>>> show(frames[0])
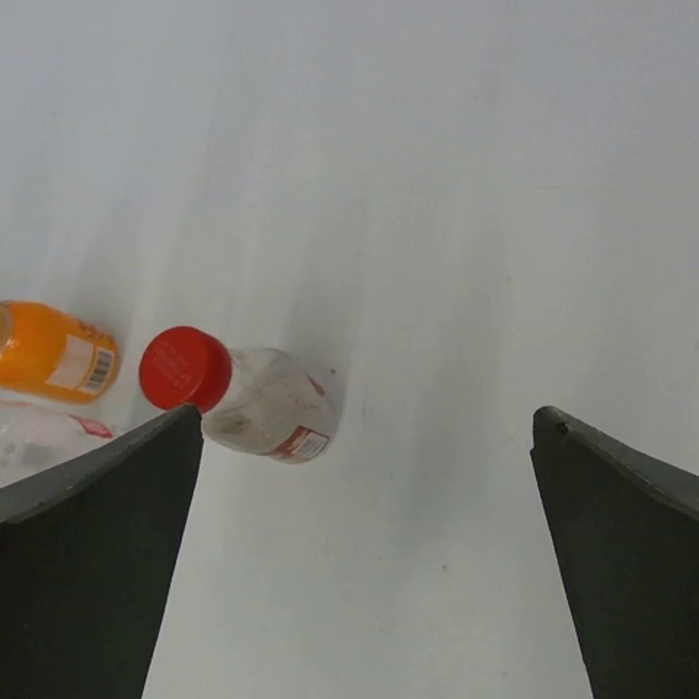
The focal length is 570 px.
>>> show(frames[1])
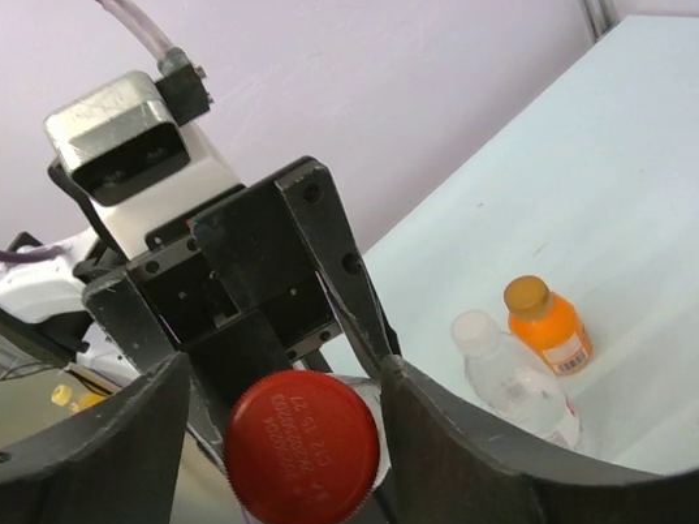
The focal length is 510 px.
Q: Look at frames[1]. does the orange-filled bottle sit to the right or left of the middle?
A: right
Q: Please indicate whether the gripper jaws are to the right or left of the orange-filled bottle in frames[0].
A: right
